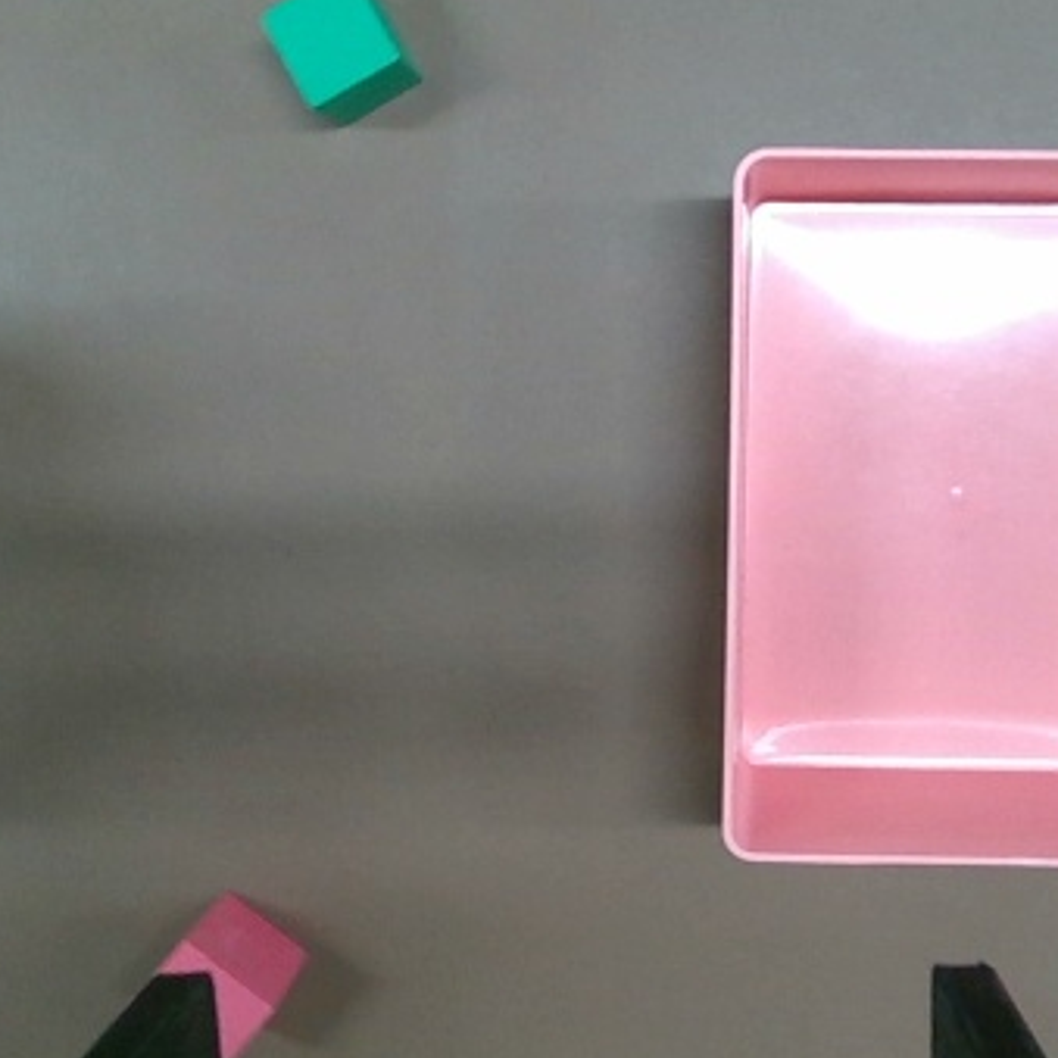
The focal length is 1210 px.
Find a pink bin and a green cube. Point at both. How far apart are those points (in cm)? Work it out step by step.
Pink bin: pixel (1012, 360), depth ≈ 61.7 cm
Green cube: pixel (332, 39), depth ≈ 55.4 cm
Gap across the image ≈ 35.9 cm
Depth gap = 61.7 − 55.4 = 6.3 cm
Distance = √(gap across the image² + depth gap²) = √(35.9² + 6.3²) = 36.4 cm
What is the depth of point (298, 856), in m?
0.686
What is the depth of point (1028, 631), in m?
0.642
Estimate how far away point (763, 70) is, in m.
0.598
